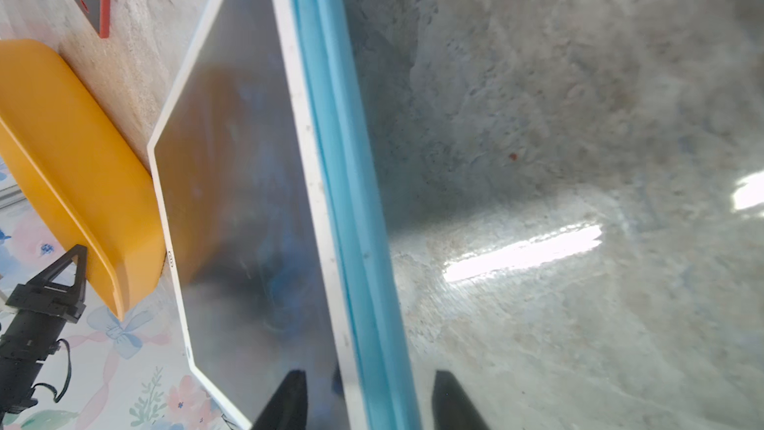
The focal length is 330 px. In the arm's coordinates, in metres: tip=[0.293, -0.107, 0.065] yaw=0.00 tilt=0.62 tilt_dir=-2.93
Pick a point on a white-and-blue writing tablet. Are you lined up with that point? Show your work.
White-and-blue writing tablet: at (248, 160)
Spot straight below the gripper: (467, 252)
Gap right in the picture ≈ -0.071 m
Gap up in the picture ≈ 0.039 m
Picture right, in the arm's axes = (cos(yaw), sin(yaw)) = (cos(0.00), sin(0.00)) = (1.000, 0.000)
Picture up, in the arm's axes = (-sin(yaw), cos(yaw)) = (0.000, 1.000)
Move = gap right × picture right + gap up × picture up = -0.071 × (1.000, 0.000) + 0.039 × (0.000, 1.000) = (-0.071, 0.039) m
New position = tip + move = (0.293, -0.107) + (-0.071, 0.039) = (0.222, -0.068) m
Distance to move = √((-0.071)² + 0.039²) = 0.081 m
Lined up (within 0.02 m)? 0.081 ≥ 0.02, so no
